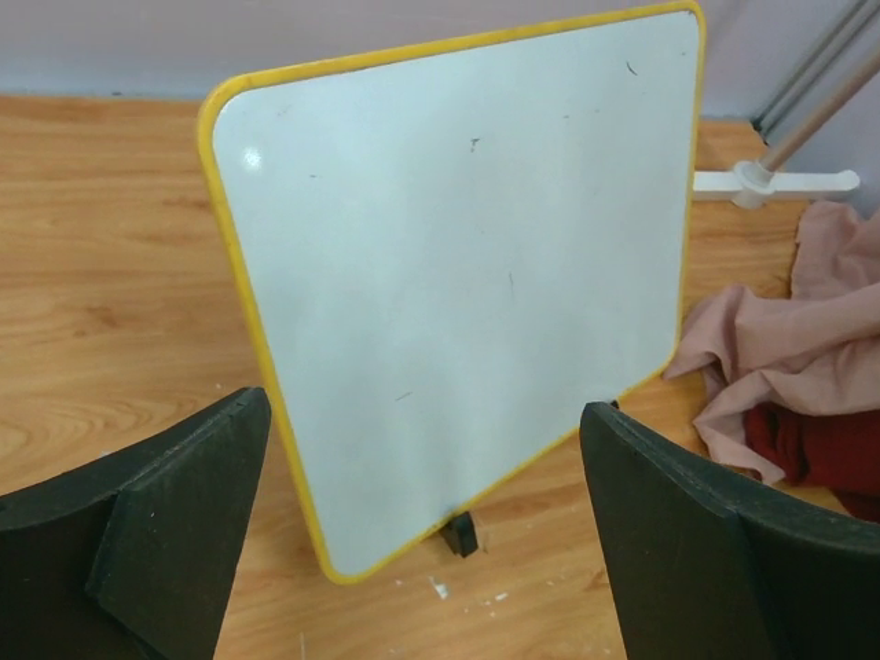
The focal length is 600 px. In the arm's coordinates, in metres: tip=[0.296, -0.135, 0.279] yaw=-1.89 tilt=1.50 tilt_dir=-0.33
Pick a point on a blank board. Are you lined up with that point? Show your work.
Blank board: at (450, 178)
Spot straight below the gripper: (317, 615)
Gap right in the picture ≈ 0.025 m
Gap up in the picture ≈ 0.167 m
Picture right, in the arm's axes = (cos(yaw), sin(yaw)) = (cos(-1.89), sin(-1.89)) = (-0.314, -0.949)
Picture up, in the arm's axes = (-sin(yaw), cos(yaw)) = (0.949, -0.314)
Move = gap right × picture right + gap up × picture up = 0.025 × (-0.314, -0.949) + 0.167 × (0.949, -0.314) = (0.151, -0.076) m
Goal = tip + move = (0.296, -0.135) + (0.151, -0.076) = (0.447, -0.211) m
Length of the move = √(0.151² + (-0.076)²) = 0.169 m
Lined up (within 0.02 m)? 0.169 ≥ 0.02, so no
